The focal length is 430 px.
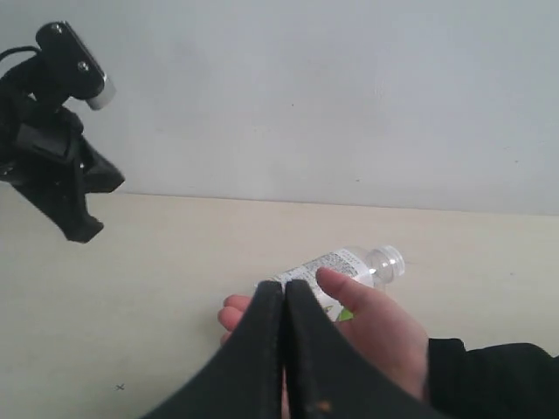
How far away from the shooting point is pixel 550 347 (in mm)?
405

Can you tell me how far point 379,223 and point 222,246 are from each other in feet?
0.757

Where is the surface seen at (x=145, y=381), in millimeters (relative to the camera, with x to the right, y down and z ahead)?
(-128, 182, 417)

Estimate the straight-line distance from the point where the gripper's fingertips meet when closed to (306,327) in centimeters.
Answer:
3.1

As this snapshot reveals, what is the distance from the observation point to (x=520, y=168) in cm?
58.9

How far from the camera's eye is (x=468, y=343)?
420 millimetres

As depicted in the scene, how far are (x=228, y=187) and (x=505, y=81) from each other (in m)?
0.442

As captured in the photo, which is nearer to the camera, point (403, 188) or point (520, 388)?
point (520, 388)

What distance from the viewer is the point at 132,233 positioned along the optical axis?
67.6cm

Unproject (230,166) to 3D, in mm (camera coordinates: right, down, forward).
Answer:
(-81, -45, 724)

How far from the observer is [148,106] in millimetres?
711

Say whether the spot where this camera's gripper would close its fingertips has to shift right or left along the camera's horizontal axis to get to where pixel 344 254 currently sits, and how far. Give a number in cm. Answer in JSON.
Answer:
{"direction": "right", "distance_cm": 7.0}

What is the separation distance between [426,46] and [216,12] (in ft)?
0.939

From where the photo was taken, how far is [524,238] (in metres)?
0.563

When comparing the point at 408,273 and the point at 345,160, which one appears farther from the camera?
the point at 345,160

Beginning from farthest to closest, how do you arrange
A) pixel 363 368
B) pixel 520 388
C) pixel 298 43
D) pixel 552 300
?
pixel 298 43 → pixel 552 300 → pixel 520 388 → pixel 363 368

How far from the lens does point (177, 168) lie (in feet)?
2.484

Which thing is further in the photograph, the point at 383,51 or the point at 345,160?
the point at 345,160

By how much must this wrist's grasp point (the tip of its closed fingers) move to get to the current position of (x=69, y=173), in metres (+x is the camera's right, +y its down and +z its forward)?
(-0.160, -0.049, 0.209)

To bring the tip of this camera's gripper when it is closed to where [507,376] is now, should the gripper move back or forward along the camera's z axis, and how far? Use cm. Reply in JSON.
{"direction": "forward", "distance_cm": 11.1}

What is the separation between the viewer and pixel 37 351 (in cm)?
46.8

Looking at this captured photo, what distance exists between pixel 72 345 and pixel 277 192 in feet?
1.226

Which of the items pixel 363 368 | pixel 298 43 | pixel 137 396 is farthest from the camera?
pixel 298 43

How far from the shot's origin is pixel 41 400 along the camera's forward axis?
0.410 m

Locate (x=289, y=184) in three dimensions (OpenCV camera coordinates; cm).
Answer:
(1.9, -1.4, 70.7)

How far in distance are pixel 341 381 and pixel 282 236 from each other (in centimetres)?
55.8

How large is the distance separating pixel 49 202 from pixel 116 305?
233 mm
